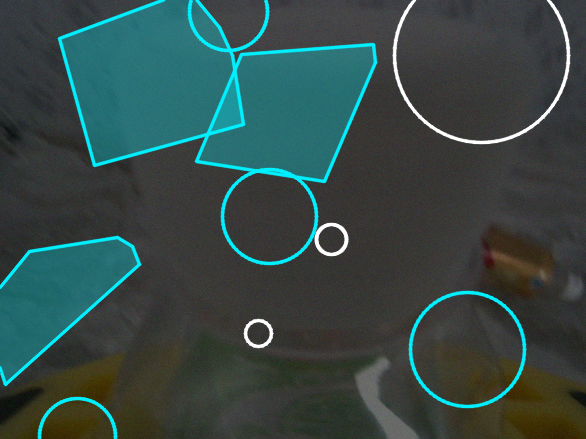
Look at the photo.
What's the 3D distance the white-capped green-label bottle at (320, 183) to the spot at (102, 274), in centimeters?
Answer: 34.8 cm
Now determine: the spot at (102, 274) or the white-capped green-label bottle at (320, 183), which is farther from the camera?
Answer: The spot at (102, 274)
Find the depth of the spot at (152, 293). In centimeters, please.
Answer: 41.9 cm
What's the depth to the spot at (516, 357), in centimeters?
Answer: 40.2 cm
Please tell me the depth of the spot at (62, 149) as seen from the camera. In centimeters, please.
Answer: 52.2 cm
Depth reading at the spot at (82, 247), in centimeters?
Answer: 44.4 cm
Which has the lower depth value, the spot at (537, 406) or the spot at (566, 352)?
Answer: The spot at (537, 406)
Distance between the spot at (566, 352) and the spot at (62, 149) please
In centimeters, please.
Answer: 71.0 cm
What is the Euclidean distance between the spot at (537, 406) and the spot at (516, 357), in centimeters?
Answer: 42.2 cm
